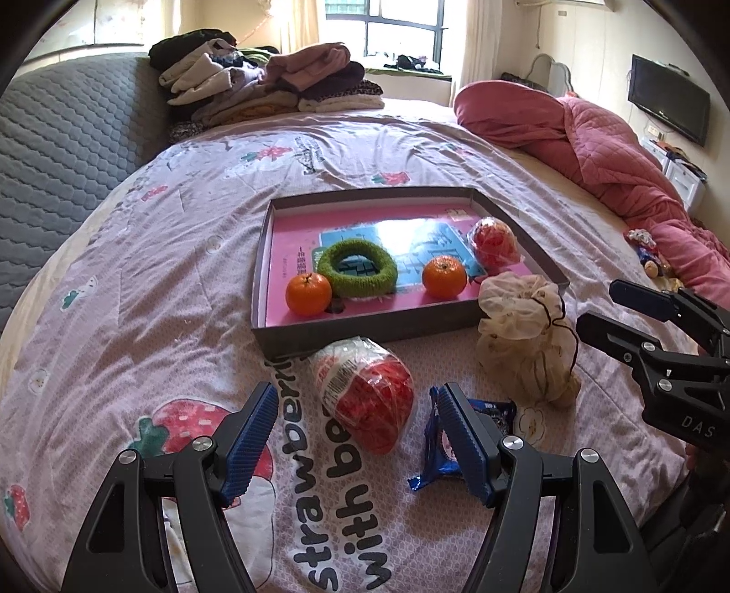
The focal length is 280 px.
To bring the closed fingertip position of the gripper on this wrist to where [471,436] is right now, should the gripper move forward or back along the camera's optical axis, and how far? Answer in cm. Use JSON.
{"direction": "back", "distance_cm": 5.1}

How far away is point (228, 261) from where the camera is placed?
291 mm

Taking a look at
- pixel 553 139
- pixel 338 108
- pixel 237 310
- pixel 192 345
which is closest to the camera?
pixel 192 345

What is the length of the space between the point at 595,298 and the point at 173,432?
457mm

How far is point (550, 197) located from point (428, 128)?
1.502 ft

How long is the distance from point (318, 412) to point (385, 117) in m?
0.873

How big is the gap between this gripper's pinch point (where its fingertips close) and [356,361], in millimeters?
27

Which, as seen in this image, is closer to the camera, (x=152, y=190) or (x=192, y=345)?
(x=192, y=345)

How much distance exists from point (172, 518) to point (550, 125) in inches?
44.58

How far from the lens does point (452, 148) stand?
56.9 cm

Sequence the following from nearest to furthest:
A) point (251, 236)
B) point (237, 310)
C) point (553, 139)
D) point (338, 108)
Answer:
point (237, 310), point (251, 236), point (553, 139), point (338, 108)

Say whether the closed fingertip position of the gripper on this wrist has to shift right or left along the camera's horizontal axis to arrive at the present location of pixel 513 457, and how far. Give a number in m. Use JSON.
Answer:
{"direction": "right", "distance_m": 0.045}

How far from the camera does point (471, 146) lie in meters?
0.611

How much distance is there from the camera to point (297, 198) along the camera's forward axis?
13.71 inches

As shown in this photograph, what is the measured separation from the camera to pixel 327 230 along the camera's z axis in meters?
0.336

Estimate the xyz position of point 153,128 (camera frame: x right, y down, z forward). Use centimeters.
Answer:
(-84.6, -75.5, 72.5)

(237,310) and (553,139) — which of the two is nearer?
(237,310)

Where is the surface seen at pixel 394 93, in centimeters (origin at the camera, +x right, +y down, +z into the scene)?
(33.9, -218.6, 216.2)

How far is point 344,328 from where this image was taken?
20.5 cm

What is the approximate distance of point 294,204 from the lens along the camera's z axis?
1.152 ft

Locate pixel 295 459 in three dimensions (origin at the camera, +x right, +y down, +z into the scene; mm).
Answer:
(-41, 93, 158)

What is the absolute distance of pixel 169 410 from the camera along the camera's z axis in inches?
6.61

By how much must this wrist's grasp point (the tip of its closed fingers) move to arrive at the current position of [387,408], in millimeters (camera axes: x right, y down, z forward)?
(14, 16, 13)

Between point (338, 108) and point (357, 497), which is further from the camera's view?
point (338, 108)

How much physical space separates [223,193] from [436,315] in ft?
1.330

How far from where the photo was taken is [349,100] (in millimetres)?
957
